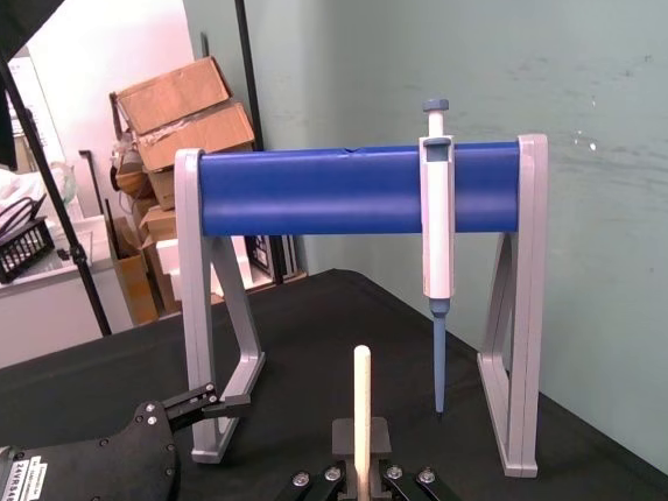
### Find the depth of the spot at pixel <550, 305>. Use inches. Round it.
About 31 inches

### Who's farther from the camera here, the spot at pixel <621, 394> or the spot at pixel <361, 159>?
The spot at pixel <621, 394>

### distance from camera to the spot at pixel <577, 70> in inches? Round it.
About 25 inches

### Would you say the spot at pixel <12, 197> sits under 74 inches away from the camera? Reply YES or NO.
YES

